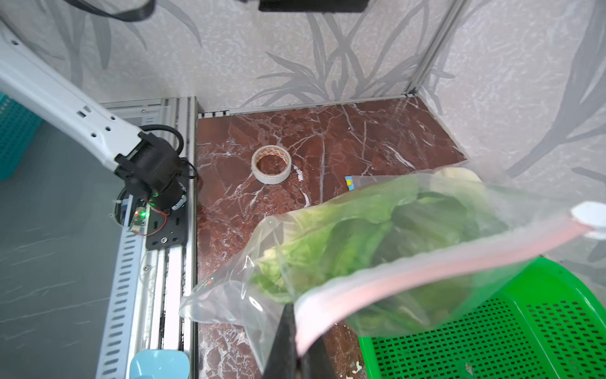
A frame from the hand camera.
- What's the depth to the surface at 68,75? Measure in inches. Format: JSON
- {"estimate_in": 20.2}
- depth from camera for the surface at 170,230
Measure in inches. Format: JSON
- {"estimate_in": 16.3}
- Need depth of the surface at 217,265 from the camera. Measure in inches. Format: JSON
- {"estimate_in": 15.7}
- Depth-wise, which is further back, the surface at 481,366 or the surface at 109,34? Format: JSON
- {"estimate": "surface at 109,34"}
